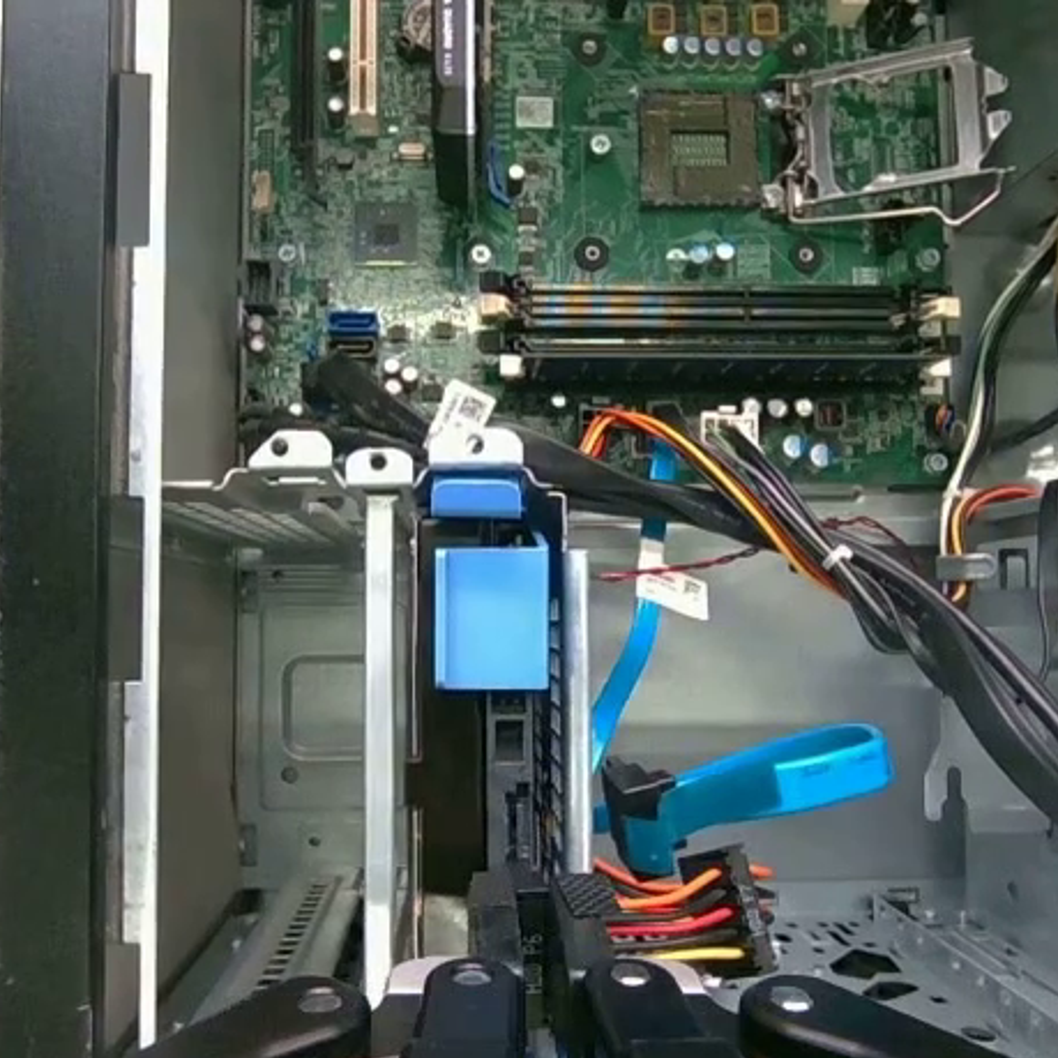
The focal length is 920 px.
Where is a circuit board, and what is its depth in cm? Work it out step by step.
Pixel: (632, 139)
Opposite edges: (250, 243), (943, 243)
Size in pixels = 943 − 250 = 693 px
True size ≈ 24.1 cm
Distance from the camera = focal length × true size / size in pixels = 920 × 24.1 / 693 = 32.0 cm
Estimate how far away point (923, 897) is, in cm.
32.1
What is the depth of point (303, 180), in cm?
31.6
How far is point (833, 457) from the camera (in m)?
0.313
